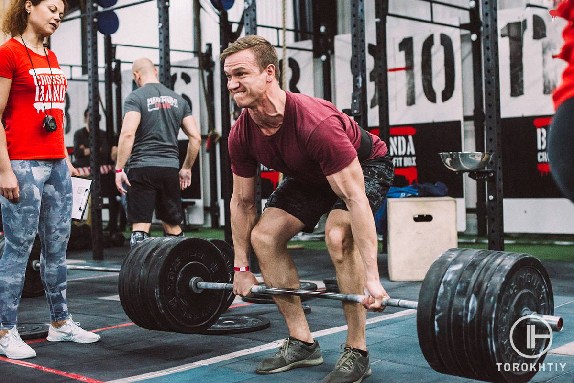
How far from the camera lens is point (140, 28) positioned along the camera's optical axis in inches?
395

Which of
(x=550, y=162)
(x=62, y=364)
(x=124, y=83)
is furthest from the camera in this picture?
(x=124, y=83)

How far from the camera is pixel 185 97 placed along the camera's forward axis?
8859 millimetres

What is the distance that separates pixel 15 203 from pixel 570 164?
6.31 feet

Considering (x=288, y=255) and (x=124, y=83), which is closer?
(x=288, y=255)

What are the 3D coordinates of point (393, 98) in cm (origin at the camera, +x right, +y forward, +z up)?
(113, 709, 98)

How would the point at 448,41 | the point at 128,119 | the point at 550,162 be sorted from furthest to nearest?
1. the point at 448,41
2. the point at 128,119
3. the point at 550,162

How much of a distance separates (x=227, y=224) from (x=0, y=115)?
2.56 metres

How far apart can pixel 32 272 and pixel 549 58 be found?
189 inches

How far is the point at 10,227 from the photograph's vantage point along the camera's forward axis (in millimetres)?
2391

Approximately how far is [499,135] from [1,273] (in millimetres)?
2520

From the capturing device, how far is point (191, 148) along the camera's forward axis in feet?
12.0

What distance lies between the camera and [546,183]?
631 cm

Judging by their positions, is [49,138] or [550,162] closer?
[550,162]

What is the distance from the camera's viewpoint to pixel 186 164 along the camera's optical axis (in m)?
3.62

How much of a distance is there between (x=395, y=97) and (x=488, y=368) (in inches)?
223

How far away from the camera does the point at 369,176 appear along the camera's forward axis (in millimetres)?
2256

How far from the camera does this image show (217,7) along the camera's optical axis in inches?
197

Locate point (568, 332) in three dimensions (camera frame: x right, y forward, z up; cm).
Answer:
(111, 263, -56)

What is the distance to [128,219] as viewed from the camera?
3.58 meters

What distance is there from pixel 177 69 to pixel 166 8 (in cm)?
454

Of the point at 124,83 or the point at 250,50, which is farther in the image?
the point at 124,83

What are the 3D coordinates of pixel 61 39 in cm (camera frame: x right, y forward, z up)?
(-373, 1102, 250)
